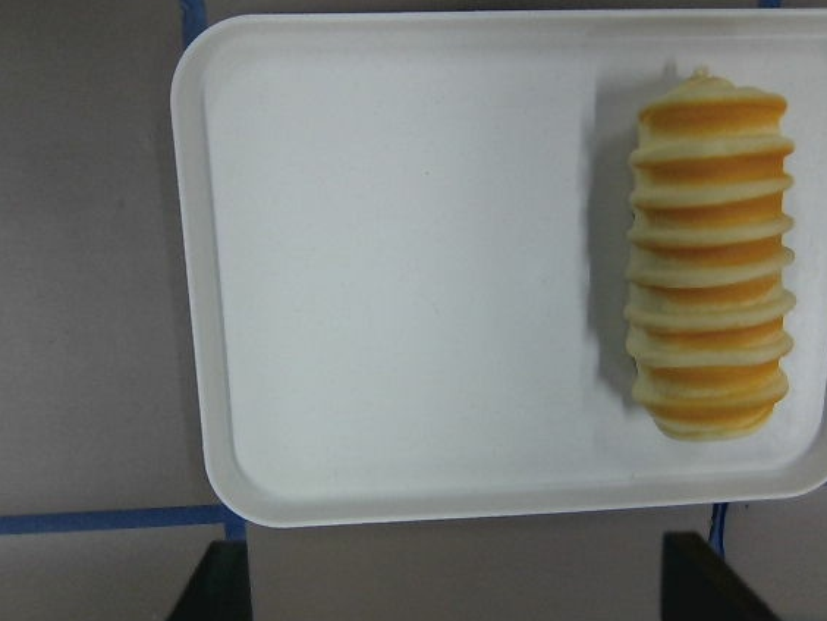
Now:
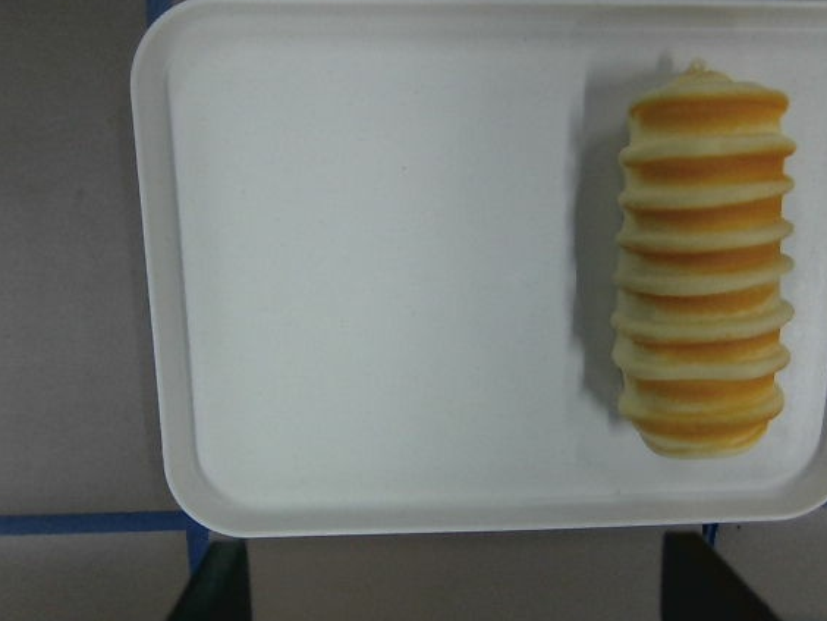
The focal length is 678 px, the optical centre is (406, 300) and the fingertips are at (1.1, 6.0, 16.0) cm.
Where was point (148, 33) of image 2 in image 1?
[186, 52]
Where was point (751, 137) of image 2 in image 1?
[753, 138]
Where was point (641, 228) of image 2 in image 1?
[652, 225]
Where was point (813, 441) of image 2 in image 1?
[815, 422]
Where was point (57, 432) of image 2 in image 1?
[101, 432]
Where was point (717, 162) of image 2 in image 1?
[722, 162]
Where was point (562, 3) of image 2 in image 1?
[573, 16]
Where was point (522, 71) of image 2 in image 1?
[536, 80]
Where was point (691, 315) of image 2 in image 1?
[700, 306]
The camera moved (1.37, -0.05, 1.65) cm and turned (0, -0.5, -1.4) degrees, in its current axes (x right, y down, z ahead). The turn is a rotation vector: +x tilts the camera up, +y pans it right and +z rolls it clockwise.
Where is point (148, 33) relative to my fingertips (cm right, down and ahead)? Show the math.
Same point in image 1: (186, 52)
Lens distortion: small
Without the rotation = (186, 52) rotated by (0, 0.5, 1.4) degrees = (199, 47)
Shift in x = 199 - 148 = 51 px
Pixels from centre = 199 - 406 = -207 px
Depth = (focal length · move right - pixels from centre · move ahead) / shift = (678 · 1.37 - (-207) · 1.65) / 51 = (928.86 - (-341.55)) / 51 = 1270.41 / 51 = 24.9 cm
Right of the camera = (x - centre x) · depth / focal length = (148 - 406) · 24.9 / 678 = -9.5 cm
Down from the camera = (y - centre y) · depth / focal length = (33 - 300) · 24.9 / 678 = -9.8 cm
Offset = (right, down, depth) - fingertips = (-9.5, -9.8, 24.9) - (1.1, 6.0, 16.0) = (-10.6, -15.8, 8.9) cm
Would the fingertips close on that exact spot? no
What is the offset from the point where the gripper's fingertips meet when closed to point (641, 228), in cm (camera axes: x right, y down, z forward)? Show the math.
Same point in image 1: (652, 225)
Lens distortion: small
Without the rotation = (652, 225) rotated by (0, 0.5, 1.4) degrees = (660, 231)
Shift in x = 660 - 641 = 19 px
Pixels from centre = 660 - 406 = 254 px
Depth = (focal length · move right - pixels from centre · move ahead) / shift = (678 · 1.37 - 254 · 1.65) / 19 = (928.86 - 419.1) / 19 = 509.76 / 19 = 26.8 cm
Right of the camera = (x - centre x) · depth / focal length = (641 - 406) · 26.8 / 678 = 9.3 cm
Down from the camera = (y - centre y) · depth / focal length = (228 - 300) · 26.8 / 678 = -2.8 cm
Offset = (right, down, depth) - fingertips = (9.3, -2.8, 26.8) - (1.1, 6.0, 16.0) = (8.2, -8.8, 10.8) cm
Would the fingertips close on that exact spot? no
